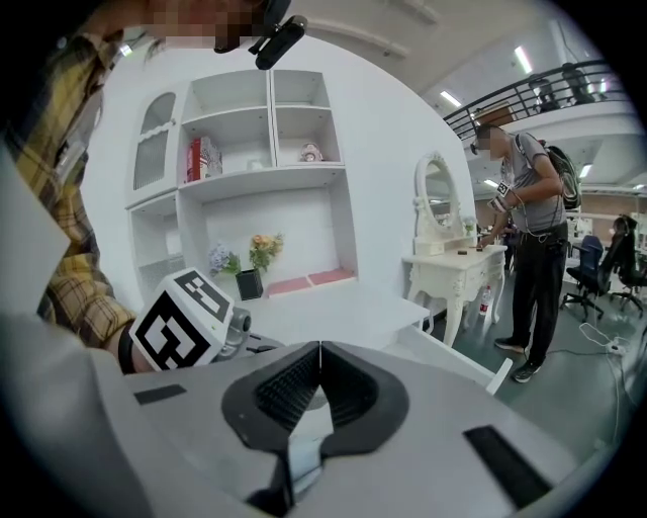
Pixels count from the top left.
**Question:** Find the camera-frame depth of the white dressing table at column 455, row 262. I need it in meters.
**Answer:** That's 0.72m.

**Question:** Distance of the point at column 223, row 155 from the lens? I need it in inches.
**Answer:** About 25in from the camera.

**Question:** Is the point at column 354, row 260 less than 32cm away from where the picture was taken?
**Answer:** no

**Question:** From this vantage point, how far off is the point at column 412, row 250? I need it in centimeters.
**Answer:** Around 106cm.

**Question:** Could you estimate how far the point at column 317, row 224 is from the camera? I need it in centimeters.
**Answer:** It's 83cm away.

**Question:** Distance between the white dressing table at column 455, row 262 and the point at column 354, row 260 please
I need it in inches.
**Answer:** Close to 24in.

